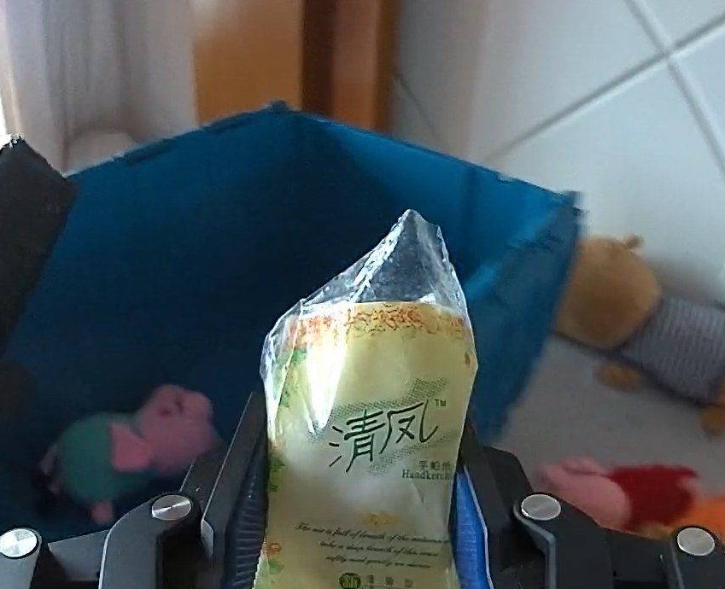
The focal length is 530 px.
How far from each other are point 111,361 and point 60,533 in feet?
0.681

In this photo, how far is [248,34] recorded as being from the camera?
2.724 ft

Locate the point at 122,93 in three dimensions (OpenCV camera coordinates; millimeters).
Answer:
(-729, -602, 1395)

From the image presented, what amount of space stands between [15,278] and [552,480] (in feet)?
1.524

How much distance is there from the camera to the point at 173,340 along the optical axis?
24.35 inches

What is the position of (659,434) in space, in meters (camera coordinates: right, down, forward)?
(0.393, 0.190, 0.603)

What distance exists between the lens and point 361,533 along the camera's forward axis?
87 millimetres

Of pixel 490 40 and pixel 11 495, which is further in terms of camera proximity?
pixel 490 40

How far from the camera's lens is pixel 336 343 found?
3.94 inches

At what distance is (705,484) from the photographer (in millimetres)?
533

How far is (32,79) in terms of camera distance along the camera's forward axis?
3.474 ft

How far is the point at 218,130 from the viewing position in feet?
1.863

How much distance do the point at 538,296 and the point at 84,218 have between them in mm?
431

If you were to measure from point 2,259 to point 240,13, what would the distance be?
85.4 centimetres

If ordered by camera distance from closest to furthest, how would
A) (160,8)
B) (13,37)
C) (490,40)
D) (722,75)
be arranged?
(722,75) < (490,40) < (13,37) < (160,8)

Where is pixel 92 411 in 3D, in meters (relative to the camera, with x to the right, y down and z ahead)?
(-0.314, 0.140, 0.549)

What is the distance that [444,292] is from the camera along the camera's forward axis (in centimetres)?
10.6

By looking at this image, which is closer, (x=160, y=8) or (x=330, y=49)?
(x=330, y=49)

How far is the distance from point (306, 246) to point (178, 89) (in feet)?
2.747

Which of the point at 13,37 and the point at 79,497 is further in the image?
the point at 13,37

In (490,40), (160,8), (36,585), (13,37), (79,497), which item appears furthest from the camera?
(160,8)

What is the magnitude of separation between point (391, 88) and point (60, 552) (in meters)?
0.859

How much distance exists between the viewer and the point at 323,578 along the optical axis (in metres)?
0.086
